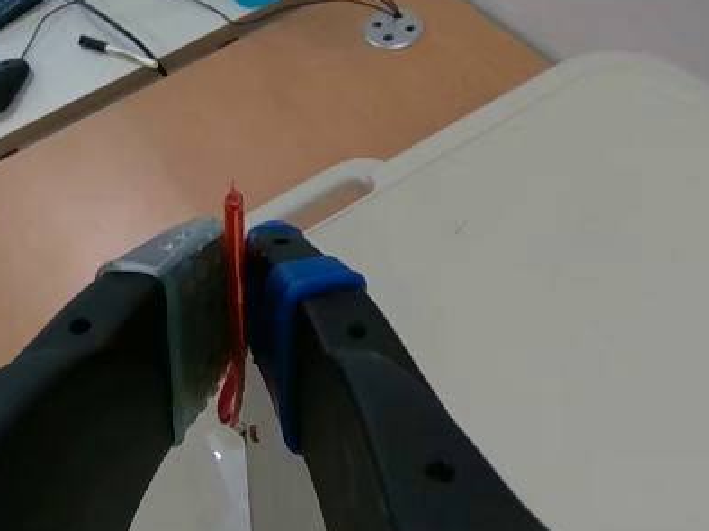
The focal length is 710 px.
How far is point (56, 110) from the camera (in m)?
0.88
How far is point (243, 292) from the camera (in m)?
0.13
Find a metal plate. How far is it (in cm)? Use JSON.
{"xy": [387, 31], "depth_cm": 88.8}
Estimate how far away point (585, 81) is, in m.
0.48
